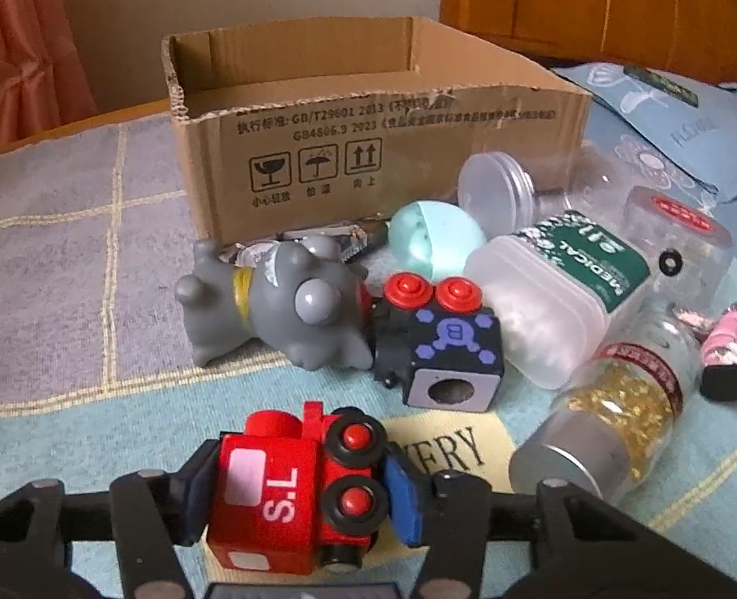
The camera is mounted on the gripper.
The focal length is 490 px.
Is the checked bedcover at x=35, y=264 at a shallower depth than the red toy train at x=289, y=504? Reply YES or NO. NO.
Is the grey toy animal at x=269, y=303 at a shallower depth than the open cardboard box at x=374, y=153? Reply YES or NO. YES.
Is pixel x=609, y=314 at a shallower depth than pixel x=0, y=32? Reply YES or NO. YES.
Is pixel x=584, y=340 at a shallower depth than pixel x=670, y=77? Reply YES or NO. YES.
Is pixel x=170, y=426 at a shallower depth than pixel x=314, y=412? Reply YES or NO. NO.
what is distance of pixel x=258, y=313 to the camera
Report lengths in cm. 17.3 cm.
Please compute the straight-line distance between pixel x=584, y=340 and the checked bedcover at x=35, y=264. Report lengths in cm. 27.8 cm.
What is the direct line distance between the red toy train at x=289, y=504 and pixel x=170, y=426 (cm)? 7.6 cm.
